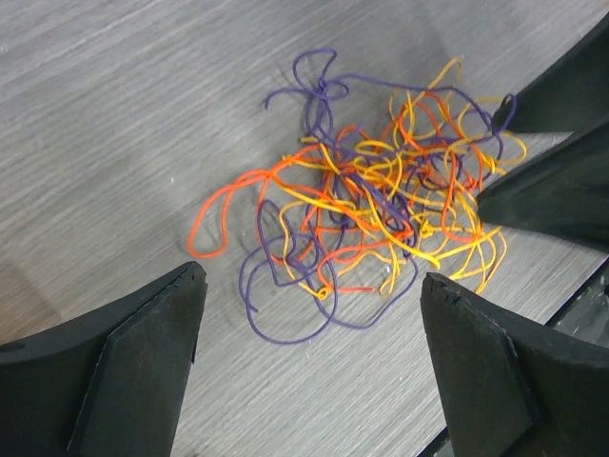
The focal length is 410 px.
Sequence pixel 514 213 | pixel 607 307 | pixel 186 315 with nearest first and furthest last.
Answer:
pixel 186 315 → pixel 514 213 → pixel 607 307

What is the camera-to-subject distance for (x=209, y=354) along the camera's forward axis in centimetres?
23.9

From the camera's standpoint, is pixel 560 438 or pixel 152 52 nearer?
pixel 560 438

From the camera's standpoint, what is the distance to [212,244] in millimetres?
236

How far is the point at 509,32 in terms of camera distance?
0.30 meters

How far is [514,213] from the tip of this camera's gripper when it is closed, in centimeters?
9.0

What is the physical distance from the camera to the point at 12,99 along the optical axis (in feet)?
0.66

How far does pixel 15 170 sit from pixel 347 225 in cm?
18.0

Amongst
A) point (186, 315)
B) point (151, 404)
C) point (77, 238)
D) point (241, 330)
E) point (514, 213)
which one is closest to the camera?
point (151, 404)

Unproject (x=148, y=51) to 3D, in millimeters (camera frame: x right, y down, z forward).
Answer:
(-82, -94, 220)

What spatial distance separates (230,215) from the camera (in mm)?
239

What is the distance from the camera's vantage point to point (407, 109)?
274 millimetres

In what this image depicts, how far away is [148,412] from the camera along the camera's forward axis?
0.10m

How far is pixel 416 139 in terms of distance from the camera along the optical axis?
0.28 m

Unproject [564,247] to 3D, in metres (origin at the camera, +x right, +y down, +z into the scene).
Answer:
(0.216, 0.015, 0.331)

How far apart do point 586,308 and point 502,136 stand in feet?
0.57

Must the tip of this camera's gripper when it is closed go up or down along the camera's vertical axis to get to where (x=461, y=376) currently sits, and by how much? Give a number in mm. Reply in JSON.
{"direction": "down", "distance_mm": 20}

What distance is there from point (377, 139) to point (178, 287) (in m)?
0.18

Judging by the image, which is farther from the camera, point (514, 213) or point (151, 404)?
point (514, 213)

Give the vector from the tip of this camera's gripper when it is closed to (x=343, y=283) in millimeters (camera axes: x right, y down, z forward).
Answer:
(23, 17, 116)

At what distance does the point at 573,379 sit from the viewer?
59 millimetres

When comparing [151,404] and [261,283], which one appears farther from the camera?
[261,283]

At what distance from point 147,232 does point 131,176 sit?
0.03m

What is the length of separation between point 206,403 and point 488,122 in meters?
0.27

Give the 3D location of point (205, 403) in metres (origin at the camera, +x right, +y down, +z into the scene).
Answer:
(-0.057, 0.101, 0.240)

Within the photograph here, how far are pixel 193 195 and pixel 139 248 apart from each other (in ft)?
0.13

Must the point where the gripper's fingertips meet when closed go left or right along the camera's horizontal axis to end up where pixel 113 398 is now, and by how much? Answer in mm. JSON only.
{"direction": "left", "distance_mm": 42}
